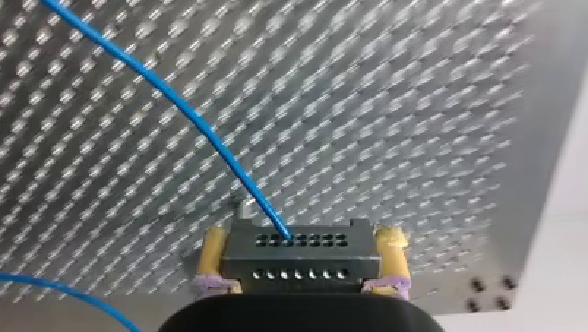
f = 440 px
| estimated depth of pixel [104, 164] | 12.6 inches |
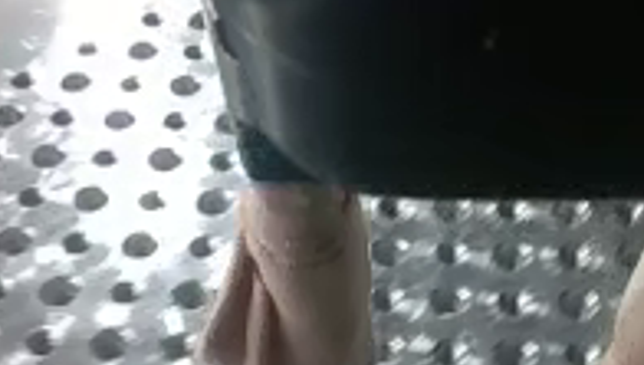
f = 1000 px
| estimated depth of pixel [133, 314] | 8.8 inches |
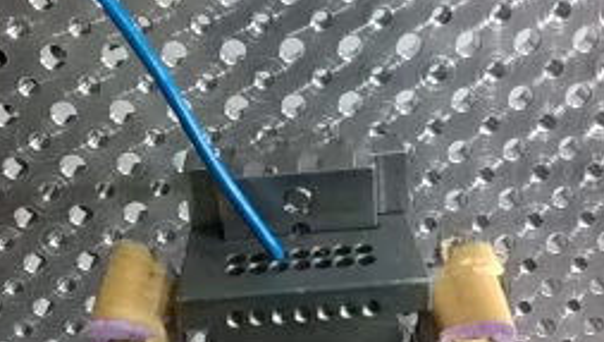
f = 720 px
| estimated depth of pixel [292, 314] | 5.1 inches |
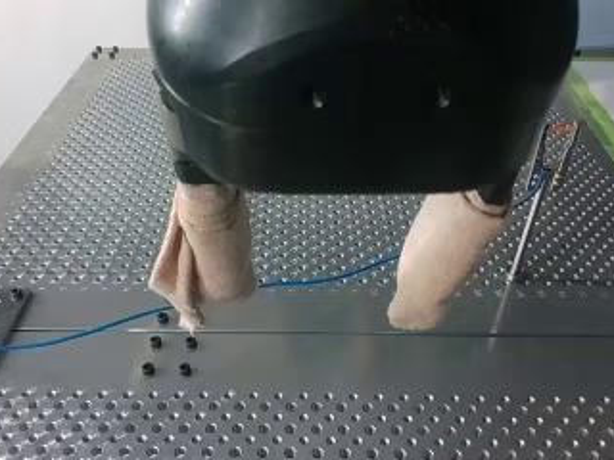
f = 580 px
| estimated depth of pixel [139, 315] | 20.6 inches |
